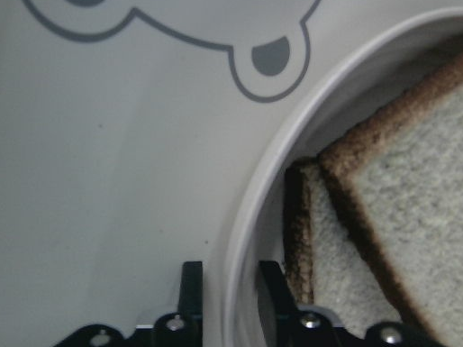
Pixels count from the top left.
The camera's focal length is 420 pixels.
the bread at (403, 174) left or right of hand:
Right
